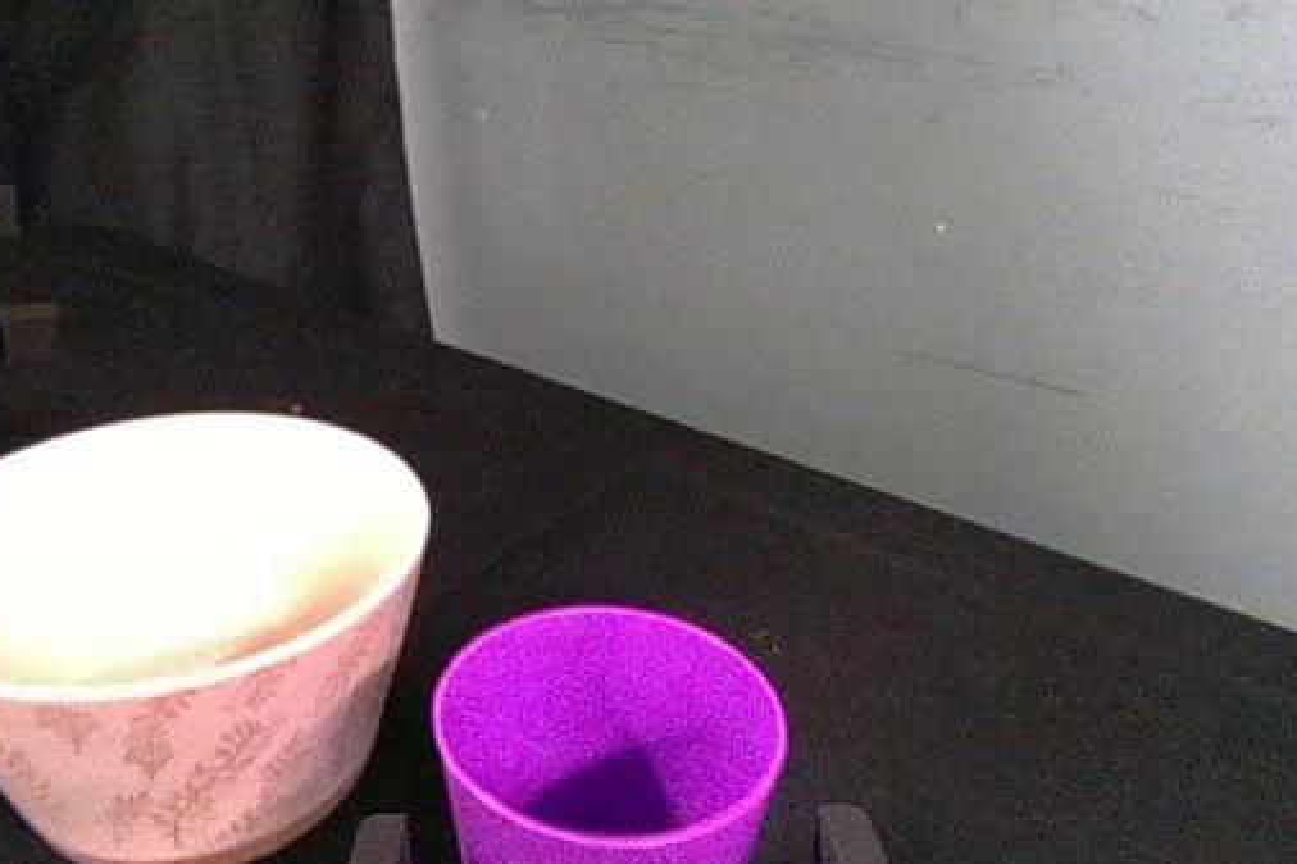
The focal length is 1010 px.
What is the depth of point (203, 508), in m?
0.315
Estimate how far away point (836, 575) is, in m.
0.377
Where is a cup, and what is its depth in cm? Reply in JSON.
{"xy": [608, 739], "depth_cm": 21.7}
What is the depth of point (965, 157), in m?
0.643
